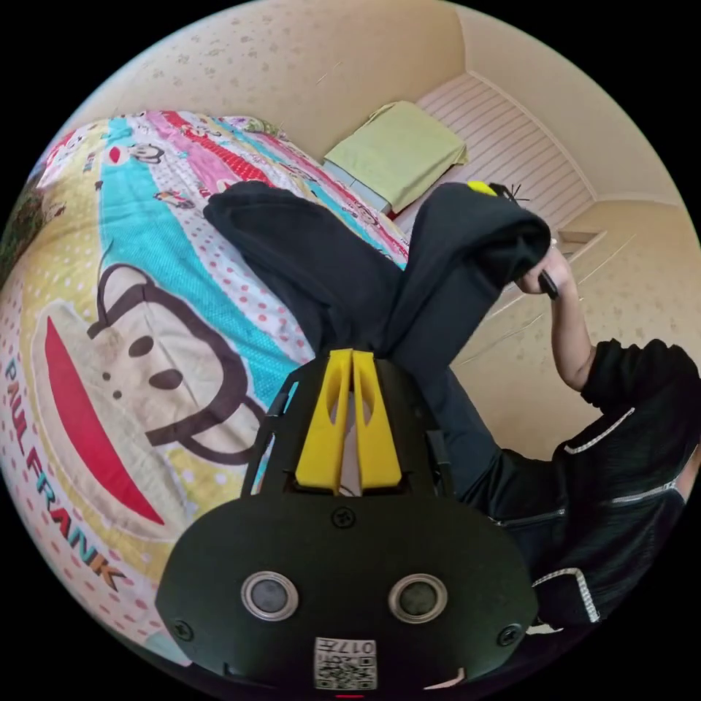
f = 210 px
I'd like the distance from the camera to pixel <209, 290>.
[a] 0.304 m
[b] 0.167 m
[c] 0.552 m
b
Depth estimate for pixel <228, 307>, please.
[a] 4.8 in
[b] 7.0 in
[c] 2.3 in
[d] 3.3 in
b
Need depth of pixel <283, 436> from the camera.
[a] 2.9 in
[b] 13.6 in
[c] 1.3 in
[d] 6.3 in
a
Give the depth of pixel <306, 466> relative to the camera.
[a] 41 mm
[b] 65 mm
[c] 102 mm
b
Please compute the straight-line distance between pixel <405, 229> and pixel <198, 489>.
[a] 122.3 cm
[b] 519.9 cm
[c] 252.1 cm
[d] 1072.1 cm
c
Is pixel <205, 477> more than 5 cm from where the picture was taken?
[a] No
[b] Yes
b
